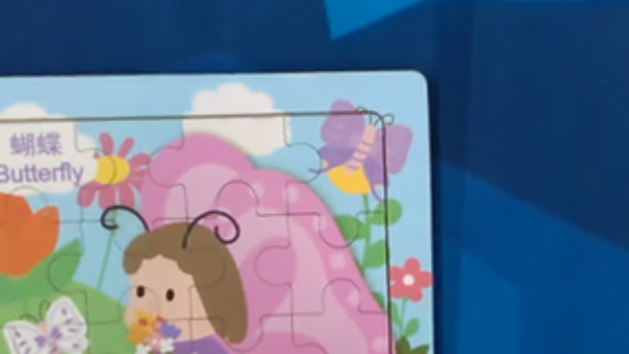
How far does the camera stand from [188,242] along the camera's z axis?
273 millimetres

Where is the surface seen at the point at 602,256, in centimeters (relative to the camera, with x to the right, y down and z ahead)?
(9.2, 2.5, 28.4)

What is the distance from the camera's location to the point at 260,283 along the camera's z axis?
0.274 m

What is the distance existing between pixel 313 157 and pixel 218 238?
3.8 cm

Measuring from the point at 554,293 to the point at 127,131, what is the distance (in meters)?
0.143

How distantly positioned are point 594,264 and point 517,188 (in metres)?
0.035

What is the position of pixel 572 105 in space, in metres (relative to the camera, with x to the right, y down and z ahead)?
(0.081, -0.022, 0.283)

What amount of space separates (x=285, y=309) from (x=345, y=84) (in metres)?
0.072

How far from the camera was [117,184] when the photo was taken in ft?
0.895

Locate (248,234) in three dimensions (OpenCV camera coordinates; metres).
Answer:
(-0.020, 0.018, 0.274)

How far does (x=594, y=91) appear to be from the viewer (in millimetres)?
283

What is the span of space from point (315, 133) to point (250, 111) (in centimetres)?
2.1

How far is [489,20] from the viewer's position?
0.922 feet

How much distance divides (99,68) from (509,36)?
4.97 inches

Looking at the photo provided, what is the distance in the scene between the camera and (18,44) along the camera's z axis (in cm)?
27.5

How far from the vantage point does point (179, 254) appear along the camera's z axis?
27.3 centimetres

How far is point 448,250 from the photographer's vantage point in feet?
0.923

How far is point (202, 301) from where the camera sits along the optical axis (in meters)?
0.273
